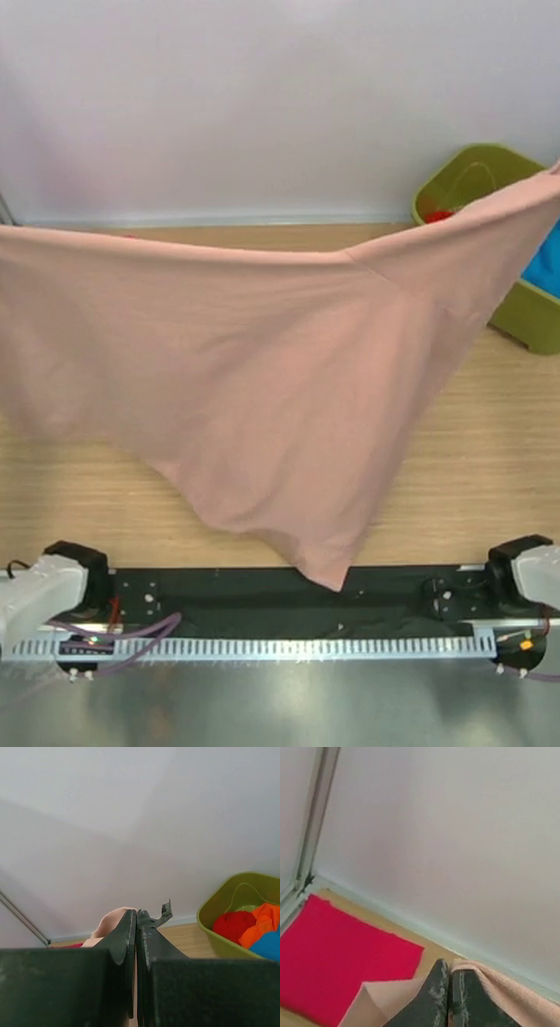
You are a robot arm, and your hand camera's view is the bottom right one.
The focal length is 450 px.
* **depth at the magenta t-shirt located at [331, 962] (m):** 0.773
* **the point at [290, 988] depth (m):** 0.718
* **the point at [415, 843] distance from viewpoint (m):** 0.821
